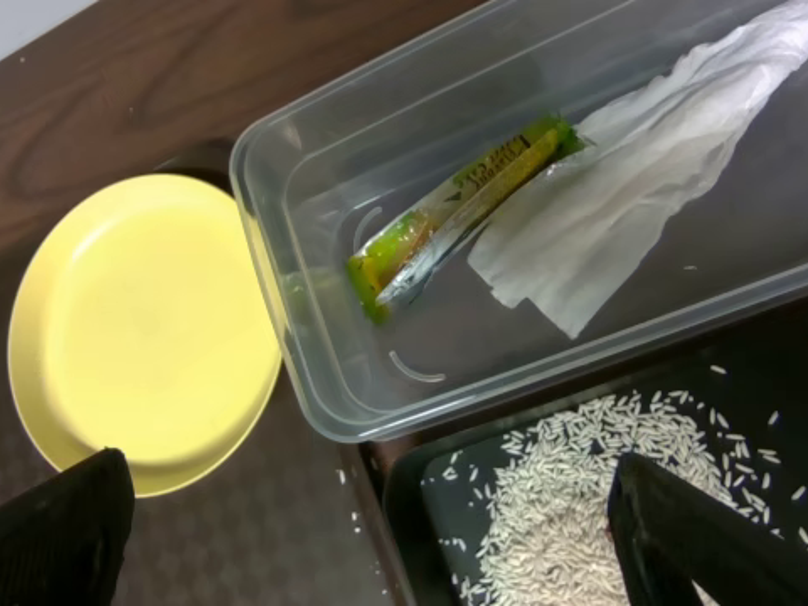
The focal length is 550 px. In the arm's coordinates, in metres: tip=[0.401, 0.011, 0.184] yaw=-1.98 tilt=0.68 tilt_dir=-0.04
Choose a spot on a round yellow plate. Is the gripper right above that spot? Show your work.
Round yellow plate: at (145, 362)
Spot straight below the gripper: (469, 442)
Offset right in the image ≈ -0.190 m
Offset up in the image ≈ 0.042 m
Image right, in the arm's axes = (cos(yaw), sin(yaw)) = (cos(-1.98), sin(-1.98)) = (-0.398, -0.917)
Image up, in the arm's axes = (-sin(yaw), cos(yaw)) = (0.917, -0.398)
Move = offset right × image right + offset up × image up = -0.190 × (-0.398, -0.917) + 0.042 × (0.917, -0.398) = (0.114, 0.158) m
Goal = tip + move = (0.401, 0.011) + (0.114, 0.158) = (0.515, 0.169) m
Distance to move = √(0.114² + 0.158²) = 0.195 m
Lined up (within 0.02 m)? 0.195 ≥ 0.02, so no
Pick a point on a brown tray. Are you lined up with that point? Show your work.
Brown tray: at (251, 539)
Spot straight below the gripper: (469, 442)
Offset right in the image ≈ -0.117 m
Offset up in the image ≈ -0.054 m
Image right, in the arm's axes = (cos(yaw), sin(yaw)) = (cos(-1.98), sin(-1.98)) = (-0.398, -0.917)
Image up, in the arm's axes = (-sin(yaw), cos(yaw)) = (0.917, -0.398)
Move = offset right × image right + offset up × image up = -0.117 × (-0.398, -0.917) + (-0.054) × (0.917, -0.398) = (-0.003, 0.129) m
Goal = tip + move = (0.401, 0.011) + (-0.003, 0.129) = (0.398, 0.140) m
Distance to move = √((-0.003)² + 0.129²) = 0.129 m
Lined up (within 0.02 m)? 0.129 ≥ 0.02, so no
